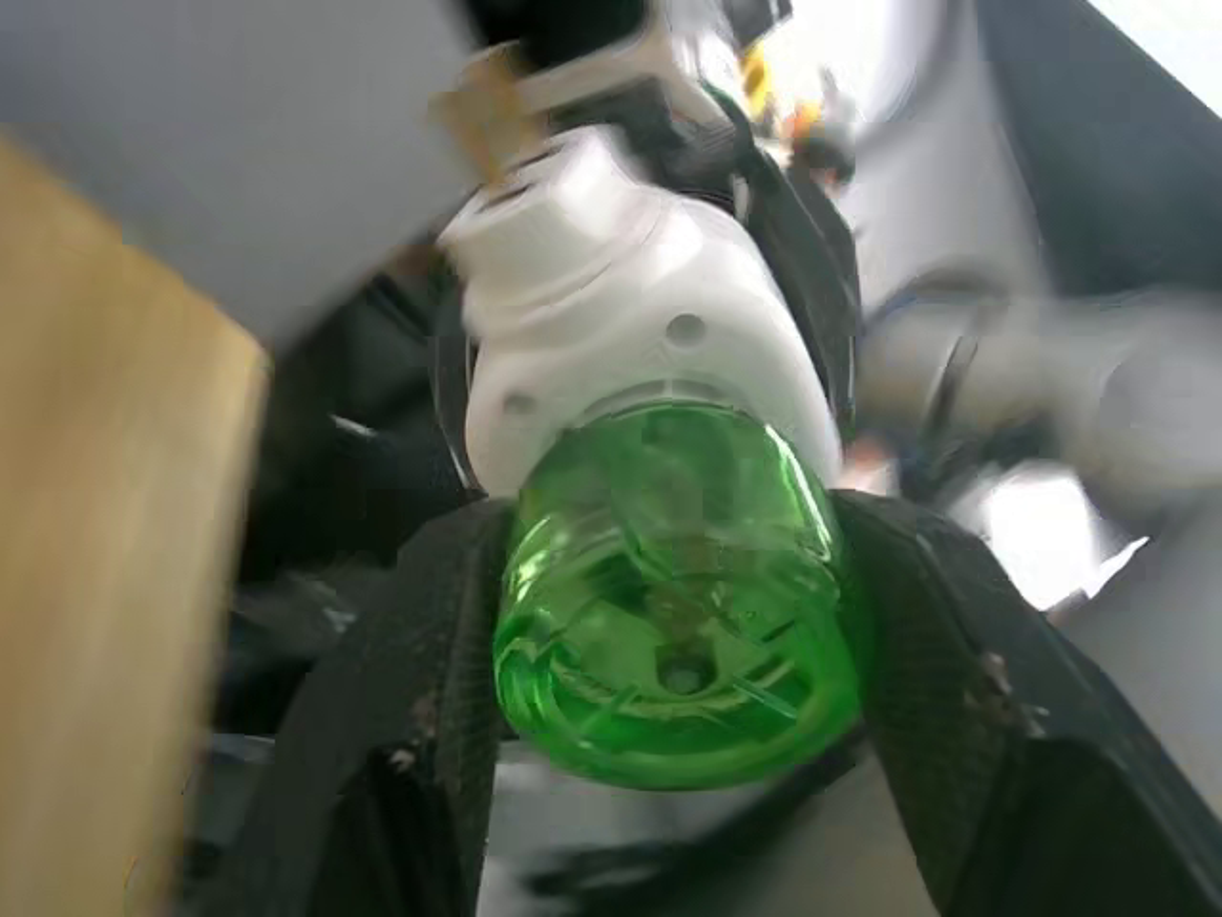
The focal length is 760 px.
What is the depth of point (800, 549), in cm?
7.7
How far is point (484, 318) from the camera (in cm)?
10.3
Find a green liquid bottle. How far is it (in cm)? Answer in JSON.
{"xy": [671, 614], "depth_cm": 7.8}
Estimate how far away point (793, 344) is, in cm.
10.5
